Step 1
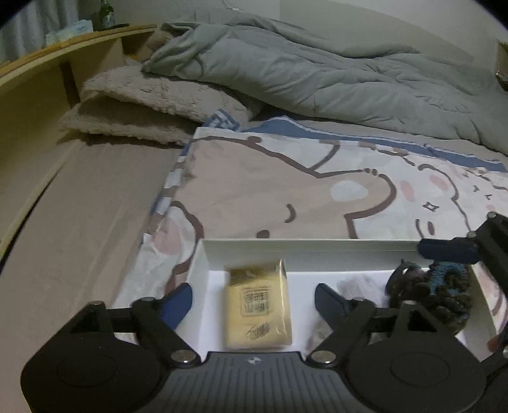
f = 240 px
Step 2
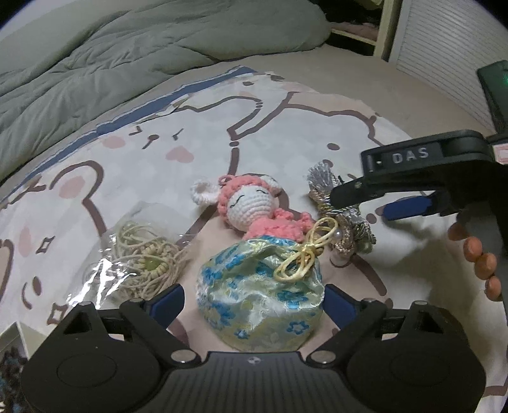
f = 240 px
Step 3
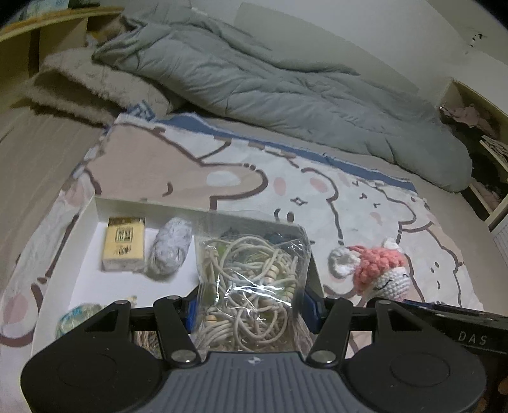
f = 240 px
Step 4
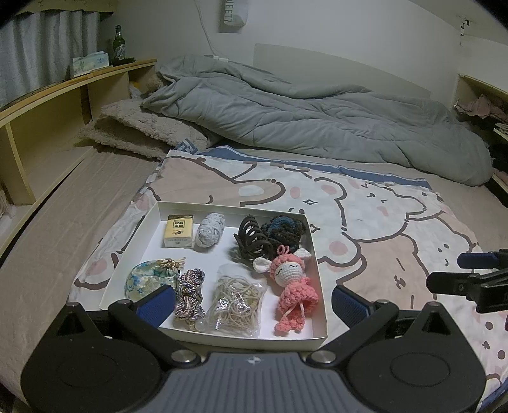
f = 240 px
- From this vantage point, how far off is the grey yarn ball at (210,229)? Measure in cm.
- 42.7 centimetres
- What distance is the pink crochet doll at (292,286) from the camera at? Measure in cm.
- 34.5 centimetres
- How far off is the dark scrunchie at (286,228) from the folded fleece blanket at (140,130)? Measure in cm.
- 58.9 centimetres
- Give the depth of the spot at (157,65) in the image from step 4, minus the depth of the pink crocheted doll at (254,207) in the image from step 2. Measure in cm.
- 83.1 centimetres
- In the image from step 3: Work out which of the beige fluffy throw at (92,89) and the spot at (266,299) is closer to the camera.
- the spot at (266,299)
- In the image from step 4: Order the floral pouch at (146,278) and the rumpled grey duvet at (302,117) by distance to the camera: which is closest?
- the floral pouch
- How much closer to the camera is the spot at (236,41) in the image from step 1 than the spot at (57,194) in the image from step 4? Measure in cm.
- 8.7 centimetres
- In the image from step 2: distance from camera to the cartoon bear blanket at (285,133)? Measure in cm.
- 33.1 centimetres
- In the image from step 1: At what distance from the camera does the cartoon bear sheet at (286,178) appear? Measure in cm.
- 36.4 centimetres
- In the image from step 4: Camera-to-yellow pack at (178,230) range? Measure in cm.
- 43.6 centimetres
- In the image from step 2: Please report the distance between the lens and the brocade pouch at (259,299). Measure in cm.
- 15.0 centimetres
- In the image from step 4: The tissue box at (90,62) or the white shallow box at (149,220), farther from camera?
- the tissue box
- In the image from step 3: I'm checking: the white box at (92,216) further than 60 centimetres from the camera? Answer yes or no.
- no
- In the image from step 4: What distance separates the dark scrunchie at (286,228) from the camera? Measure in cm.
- 43.2 centimetres
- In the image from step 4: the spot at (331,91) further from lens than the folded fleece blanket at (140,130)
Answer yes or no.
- yes
